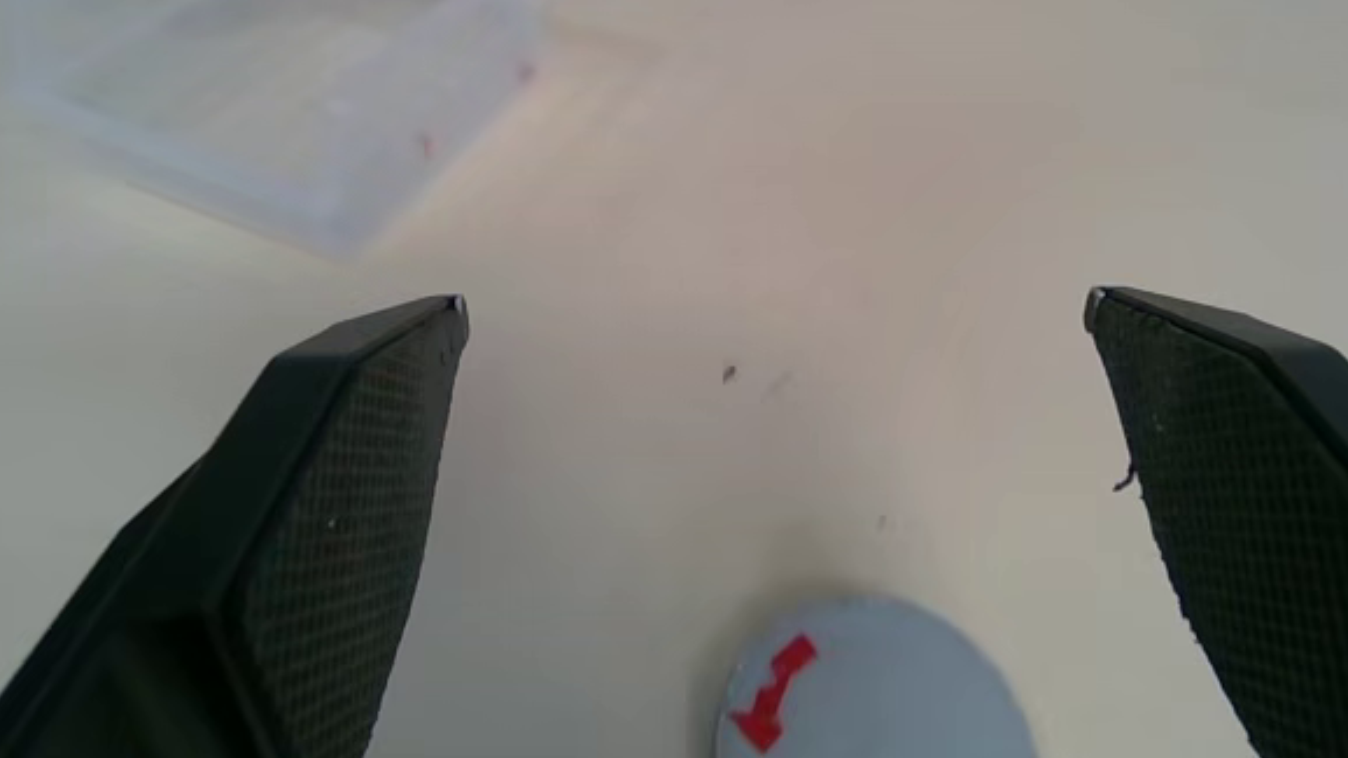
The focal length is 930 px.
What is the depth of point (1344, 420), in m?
0.067
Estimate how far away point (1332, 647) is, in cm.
6.4
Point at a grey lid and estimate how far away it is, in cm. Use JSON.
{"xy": [878, 717], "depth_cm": 13.6}
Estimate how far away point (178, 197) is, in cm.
22.6
